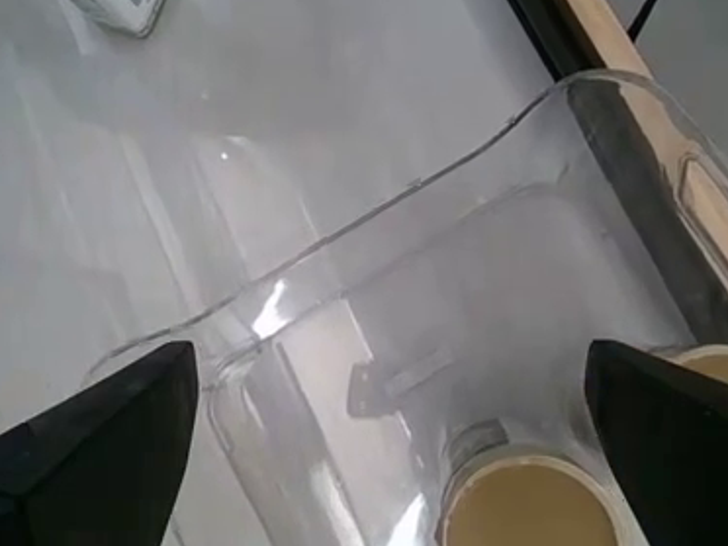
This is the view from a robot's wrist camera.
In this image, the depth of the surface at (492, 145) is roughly 34.1cm.
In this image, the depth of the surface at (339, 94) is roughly 35.5cm.
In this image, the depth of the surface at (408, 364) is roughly 33.3cm.
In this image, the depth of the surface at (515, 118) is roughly 34.1cm.
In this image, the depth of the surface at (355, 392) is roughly 33.4cm.
